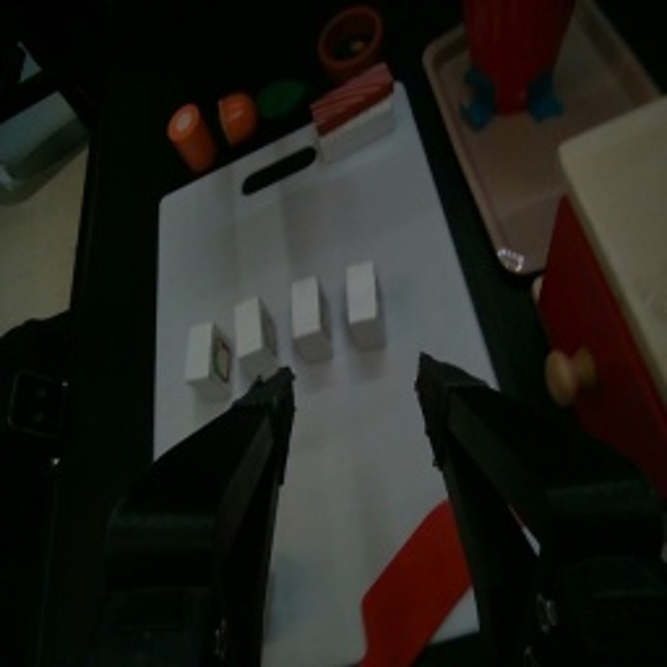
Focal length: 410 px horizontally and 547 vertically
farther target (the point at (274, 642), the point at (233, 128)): The point at (233, 128).
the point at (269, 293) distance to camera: 37 cm.
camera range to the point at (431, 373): 13 cm.
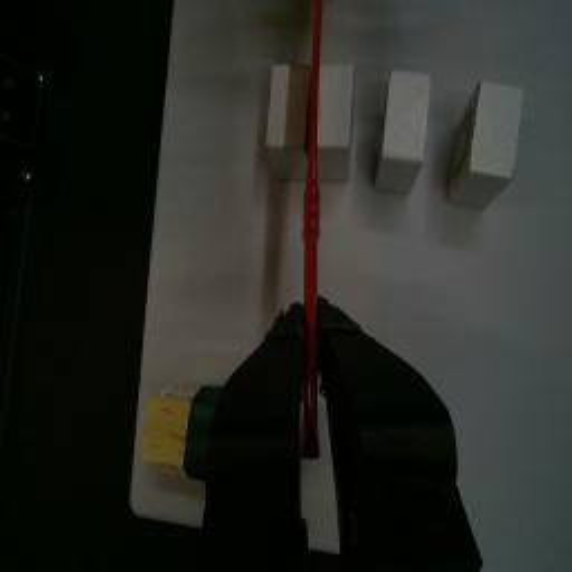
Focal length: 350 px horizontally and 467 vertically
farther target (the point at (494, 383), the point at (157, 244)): The point at (157, 244).
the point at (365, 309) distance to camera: 20 cm.
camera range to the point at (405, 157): 18 cm.
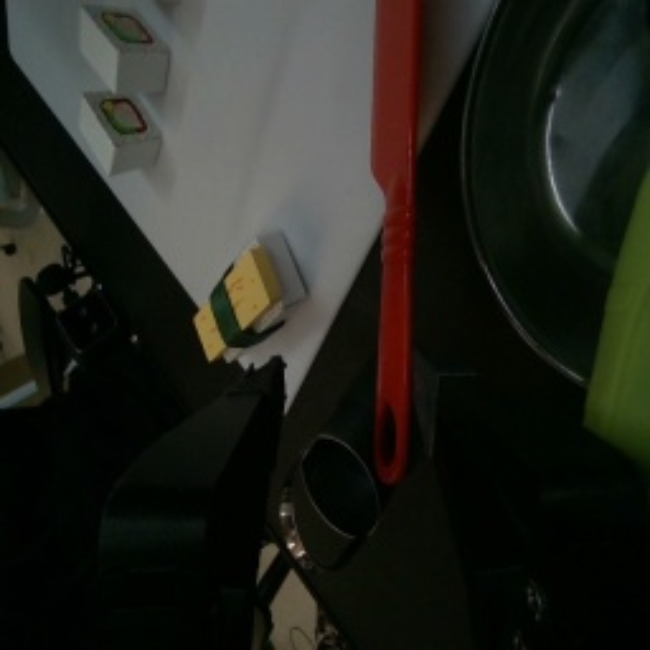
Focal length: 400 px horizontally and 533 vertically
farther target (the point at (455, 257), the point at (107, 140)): The point at (107, 140).
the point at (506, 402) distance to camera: 10 cm.
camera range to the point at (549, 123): 14 cm.
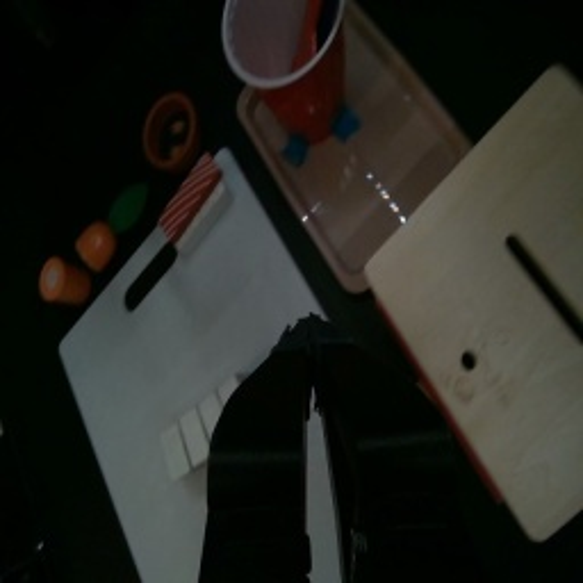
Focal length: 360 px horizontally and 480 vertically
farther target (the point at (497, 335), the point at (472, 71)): The point at (472, 71).
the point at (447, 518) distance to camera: 7 cm.
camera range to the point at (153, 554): 36 cm.
